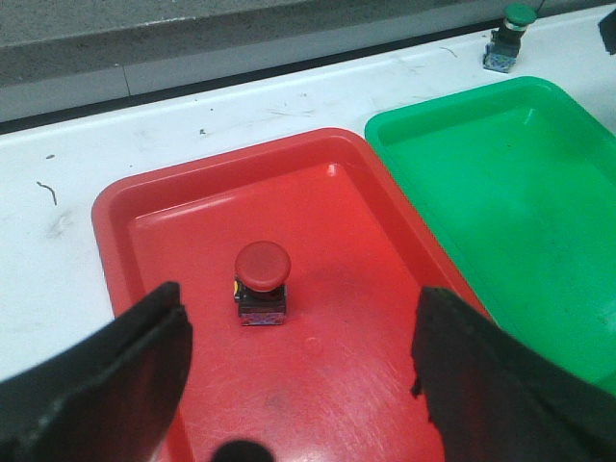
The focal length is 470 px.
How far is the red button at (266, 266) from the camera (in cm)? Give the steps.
Physical span ≈ 3.7 cm
Endpoints: (235, 266), (290, 266)
Apparent span = 290 − 235 = 55 px
Depth = focal length × physical span ÷ apparent span = 470 × 3.7 ÷ 55 = 31.6 cm
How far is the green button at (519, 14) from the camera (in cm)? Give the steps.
Physical span ≈ 3.6 cm
Endpoints: (505, 14), (535, 14)
Apparent span = 535 − 505 = 30 px
Depth = focal length × physical span ÷ apparent span = 470 × 3.6 ÷ 30 = 56.4 cm
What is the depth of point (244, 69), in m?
0.55
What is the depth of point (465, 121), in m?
0.54
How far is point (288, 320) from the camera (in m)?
0.38
